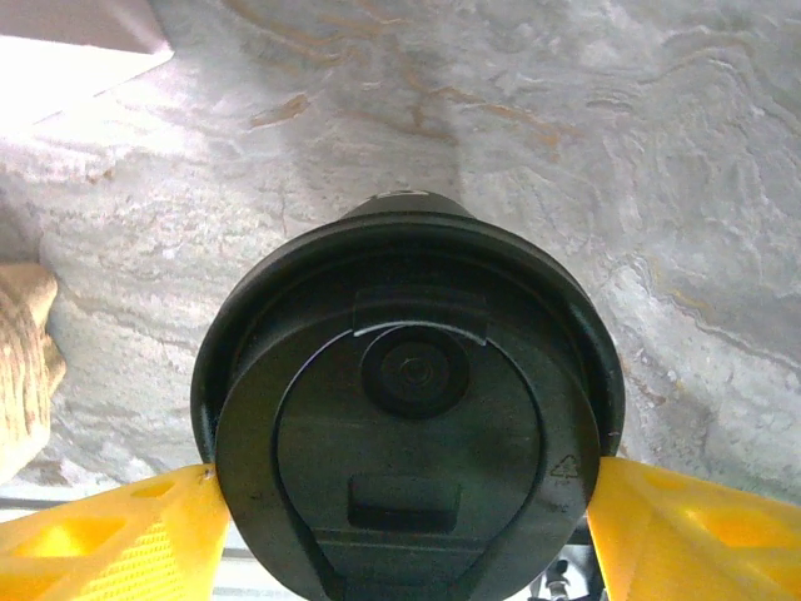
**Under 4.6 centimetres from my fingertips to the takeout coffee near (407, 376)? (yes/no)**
yes

